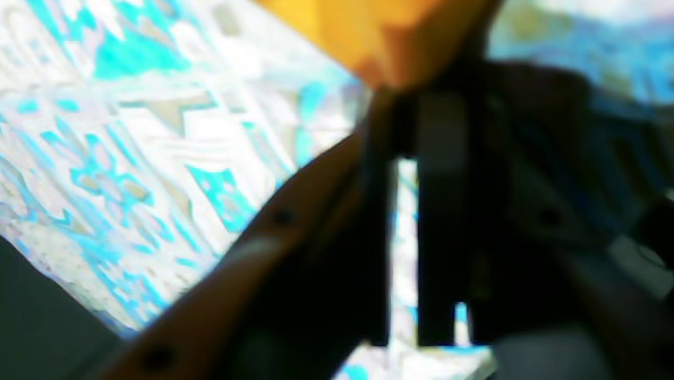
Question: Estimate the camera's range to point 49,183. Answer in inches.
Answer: That's 13.3 inches.

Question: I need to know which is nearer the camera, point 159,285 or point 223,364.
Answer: The nearer one is point 223,364.

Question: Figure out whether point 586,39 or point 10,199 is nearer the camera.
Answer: Point 586,39.

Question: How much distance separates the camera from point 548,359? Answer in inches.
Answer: Point 548,359 sits about 3.0 inches away.

